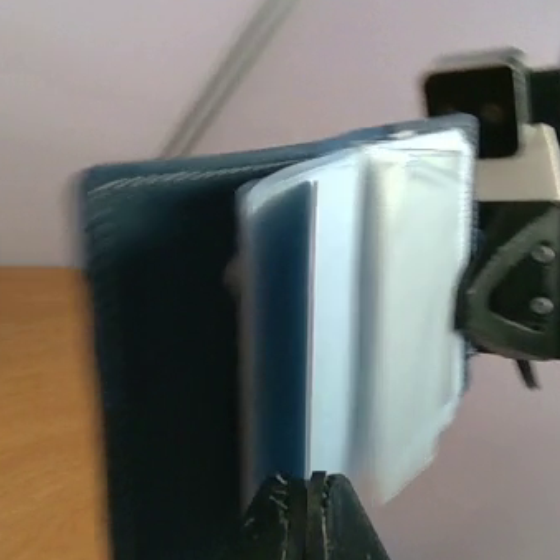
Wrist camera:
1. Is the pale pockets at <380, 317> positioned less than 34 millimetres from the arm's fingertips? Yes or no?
No.
